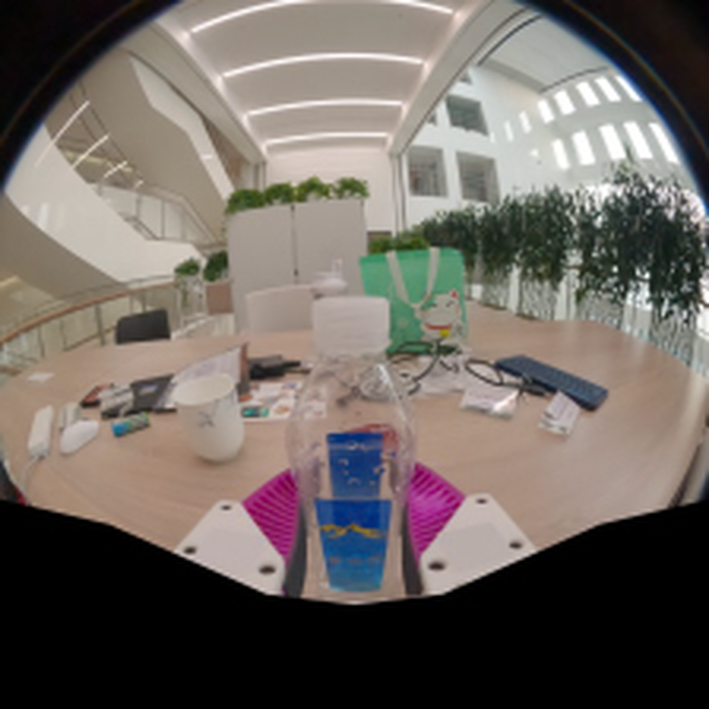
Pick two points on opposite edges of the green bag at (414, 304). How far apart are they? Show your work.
Physical size ≈ 21.7 cm
Opposite edges: (410, 253), (418, 341)
Apparent size = √((418 - 410)² + (341 - 253)²) = 88 px
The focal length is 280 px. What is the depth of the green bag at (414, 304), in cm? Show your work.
Depth = focal length · physical size / apparent size = 280 · 21.7 / 88 = 69.0 cm
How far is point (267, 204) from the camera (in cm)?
267.5
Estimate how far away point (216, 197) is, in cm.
537.2
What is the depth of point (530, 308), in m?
2.855
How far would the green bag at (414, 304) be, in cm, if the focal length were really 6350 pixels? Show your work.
Depth = focal length · physical size / apparent size = 6350 · 21.7 / 88 = 1565.9 cm
